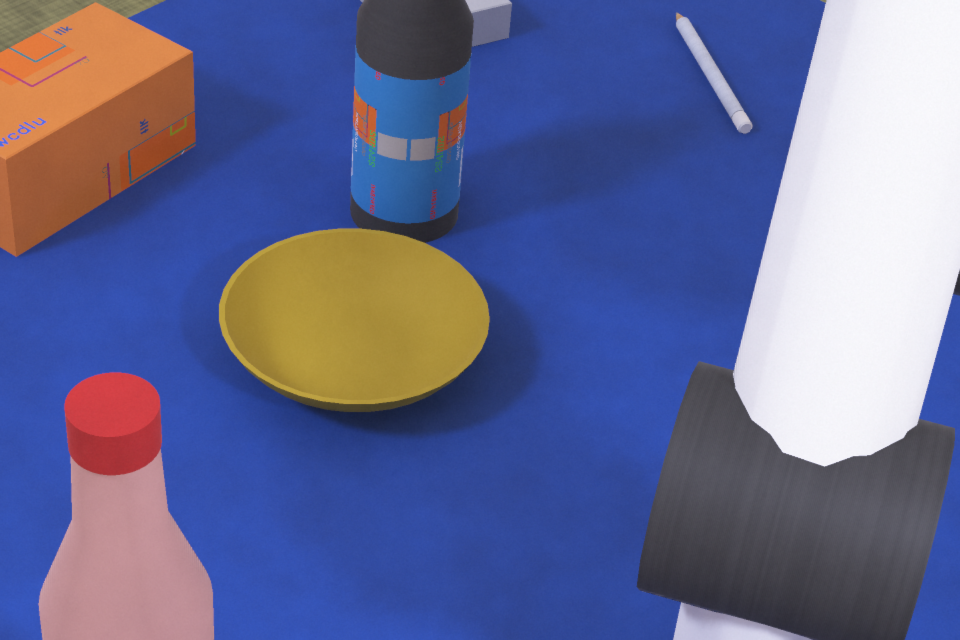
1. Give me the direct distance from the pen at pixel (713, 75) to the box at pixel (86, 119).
~397 millimeters
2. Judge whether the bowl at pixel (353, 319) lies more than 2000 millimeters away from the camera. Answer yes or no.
No
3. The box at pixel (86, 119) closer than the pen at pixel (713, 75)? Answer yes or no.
Yes
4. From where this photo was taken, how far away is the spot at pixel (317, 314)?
~999 millimeters
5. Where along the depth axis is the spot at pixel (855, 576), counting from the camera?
~637 millimeters
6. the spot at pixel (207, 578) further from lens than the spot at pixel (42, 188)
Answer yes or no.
No
